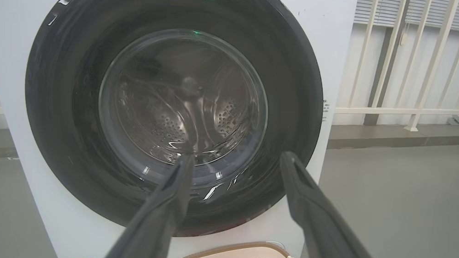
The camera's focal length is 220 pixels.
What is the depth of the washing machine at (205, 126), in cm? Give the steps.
Physical size ≈ 57.2 cm
Edges: (9, 126), (330, 126)
Apparent size = 330 − 9 = 321 px
Distance = focal length × physical size / apparent size = 220 × 57.2 / 321 = 39.2 cm
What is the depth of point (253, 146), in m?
0.460
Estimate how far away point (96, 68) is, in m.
0.332
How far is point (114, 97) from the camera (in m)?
0.387
